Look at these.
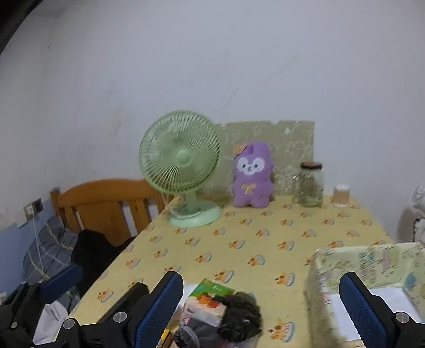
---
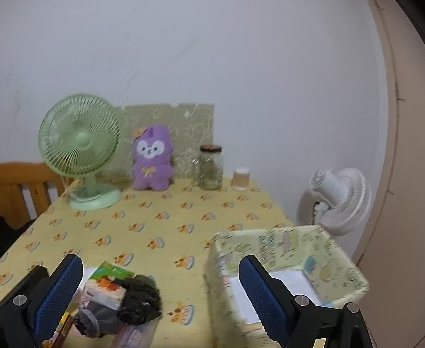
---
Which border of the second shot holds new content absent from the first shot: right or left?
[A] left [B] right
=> [B]
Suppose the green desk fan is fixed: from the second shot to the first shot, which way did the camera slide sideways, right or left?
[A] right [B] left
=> [B]
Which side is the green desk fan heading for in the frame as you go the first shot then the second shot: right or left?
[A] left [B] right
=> [A]
